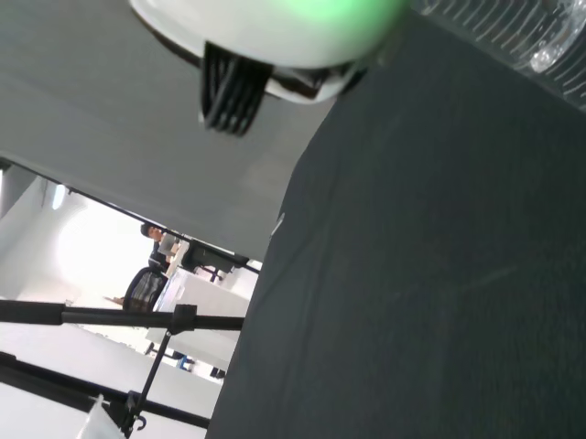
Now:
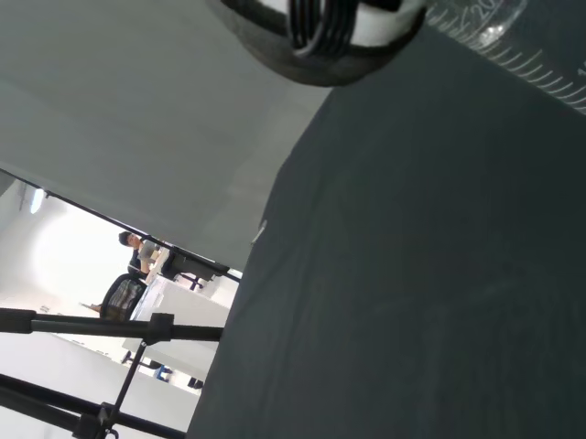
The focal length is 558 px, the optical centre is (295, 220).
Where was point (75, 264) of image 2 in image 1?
[97, 258]
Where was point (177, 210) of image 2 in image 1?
[195, 204]
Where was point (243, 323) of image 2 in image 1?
[263, 312]
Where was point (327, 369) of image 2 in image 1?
[343, 354]
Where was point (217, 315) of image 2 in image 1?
[237, 305]
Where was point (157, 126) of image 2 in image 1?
[175, 122]
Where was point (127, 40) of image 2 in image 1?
[143, 38]
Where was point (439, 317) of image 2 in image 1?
[444, 304]
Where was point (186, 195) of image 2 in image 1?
[204, 188]
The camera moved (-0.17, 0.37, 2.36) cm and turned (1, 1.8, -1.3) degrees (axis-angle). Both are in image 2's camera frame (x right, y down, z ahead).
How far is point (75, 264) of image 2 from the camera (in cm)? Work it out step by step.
In image 1: (97, 258)
Lens distortion: small
With the camera's turn undone = (97, 258) rotated by (-1, -1.8, 1.3) degrees = (76, 264)
Shift in x = 76 - 75 = 1 px, too small to triangulate
Estimated depth ~ 795.1 cm
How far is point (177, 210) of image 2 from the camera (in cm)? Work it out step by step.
In image 1: (195, 204)
Lens distortion: small
With the camera's turn undone = (195, 204) rotated by (-1, -1.8, 1.3) degrees = (177, 211)
Shift in y = 211 - 210 = 1 px, too small to triangulate
Estimated depth ~ 218.2 cm
